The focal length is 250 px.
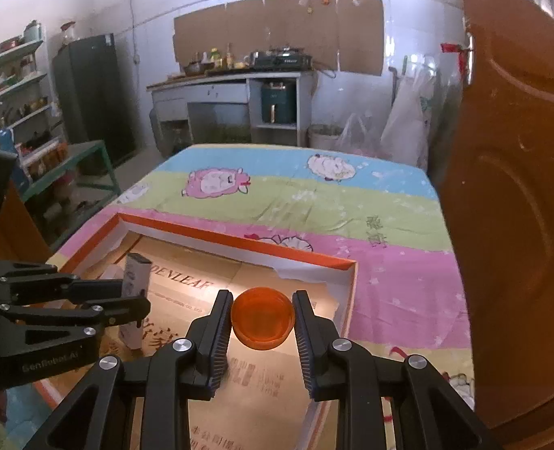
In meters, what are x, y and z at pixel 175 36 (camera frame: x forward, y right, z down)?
(1.698, -0.914, -1.770)

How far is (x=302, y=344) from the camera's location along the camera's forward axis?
8.7 cm

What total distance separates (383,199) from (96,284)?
1.204 ft

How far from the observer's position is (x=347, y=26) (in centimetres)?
134.8

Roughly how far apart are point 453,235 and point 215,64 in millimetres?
1807

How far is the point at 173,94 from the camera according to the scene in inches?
61.38

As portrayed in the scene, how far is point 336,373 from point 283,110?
5.444 ft

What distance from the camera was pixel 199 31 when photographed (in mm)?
1634

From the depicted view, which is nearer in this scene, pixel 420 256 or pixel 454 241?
pixel 420 256

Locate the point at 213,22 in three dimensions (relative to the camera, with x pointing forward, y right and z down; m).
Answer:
(1.564, -0.510, -1.730)

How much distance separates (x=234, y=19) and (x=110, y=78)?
1418 millimetres

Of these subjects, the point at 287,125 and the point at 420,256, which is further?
the point at 287,125

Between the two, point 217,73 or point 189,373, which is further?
point 217,73

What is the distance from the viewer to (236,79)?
1409mm

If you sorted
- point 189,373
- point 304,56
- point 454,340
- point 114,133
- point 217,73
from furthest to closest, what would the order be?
point 114,133 → point 217,73 → point 304,56 → point 454,340 → point 189,373

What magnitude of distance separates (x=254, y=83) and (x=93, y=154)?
71.98 inches

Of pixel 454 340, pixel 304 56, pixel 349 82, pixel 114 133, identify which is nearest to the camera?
pixel 454 340

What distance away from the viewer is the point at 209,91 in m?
1.47

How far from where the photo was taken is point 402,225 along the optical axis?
300 millimetres

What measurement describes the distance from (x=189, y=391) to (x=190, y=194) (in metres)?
0.35

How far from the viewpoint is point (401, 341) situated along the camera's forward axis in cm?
17.8

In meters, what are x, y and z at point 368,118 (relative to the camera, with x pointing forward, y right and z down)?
(1.191, 0.493, -0.569)

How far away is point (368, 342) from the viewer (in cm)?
18.2
